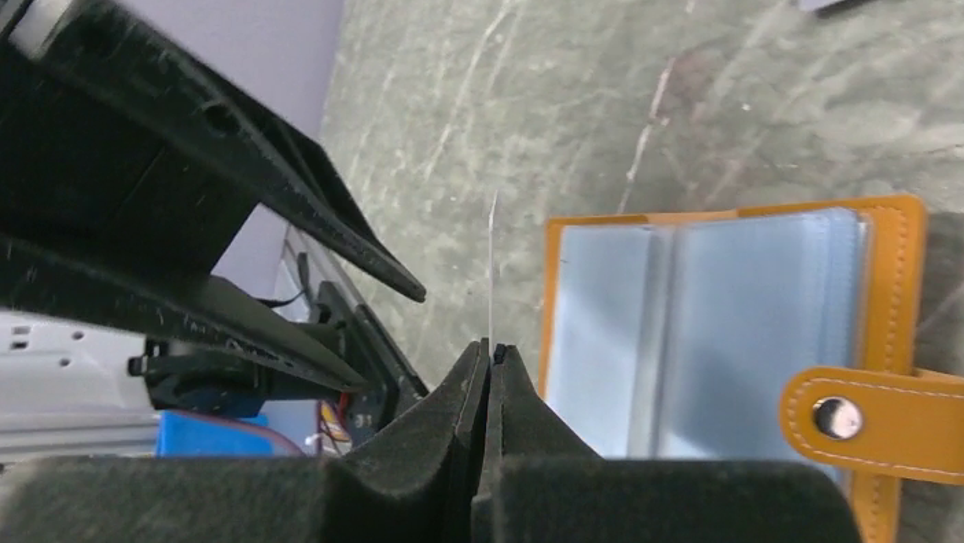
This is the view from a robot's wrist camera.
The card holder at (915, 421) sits 12.4 cm from the camera.
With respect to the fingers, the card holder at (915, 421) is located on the right.
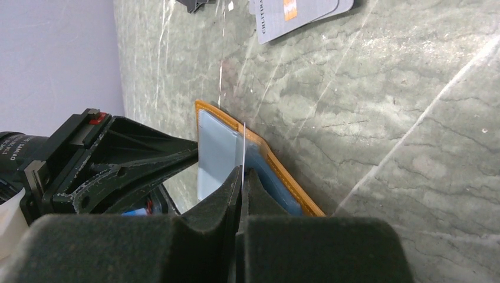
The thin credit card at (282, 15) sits 12.6 cm from the camera.
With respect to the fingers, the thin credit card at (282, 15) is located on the right.
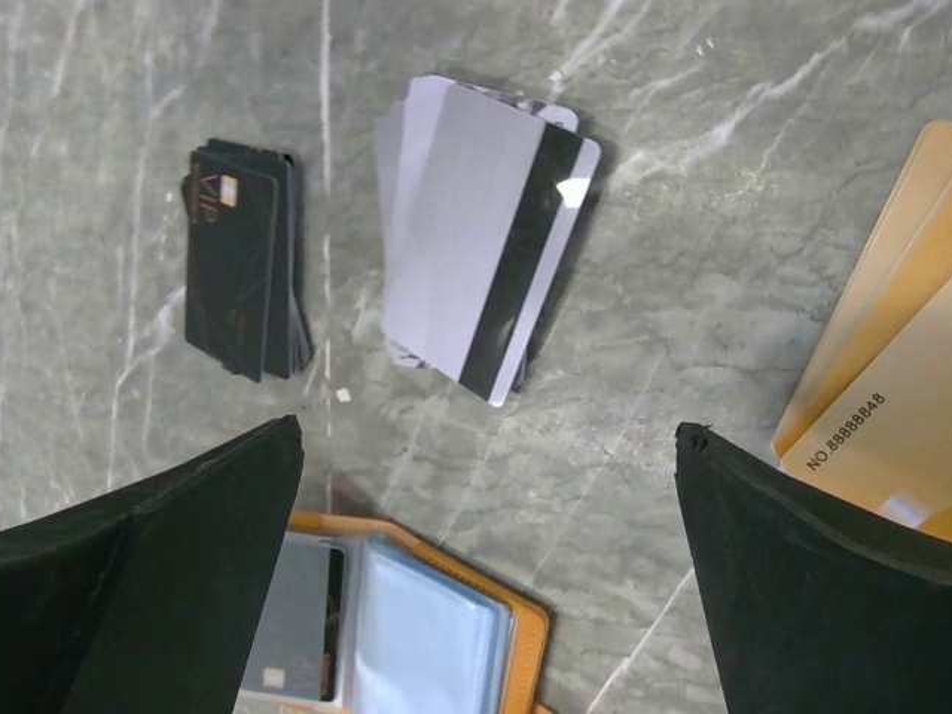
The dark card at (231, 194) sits 25.5 cm from the camera.
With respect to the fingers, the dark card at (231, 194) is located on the left.
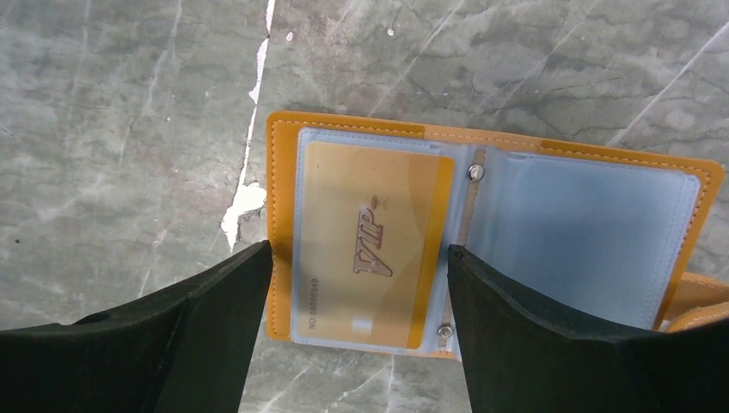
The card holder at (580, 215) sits 13.9 cm from the camera.
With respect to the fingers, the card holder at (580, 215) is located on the right.
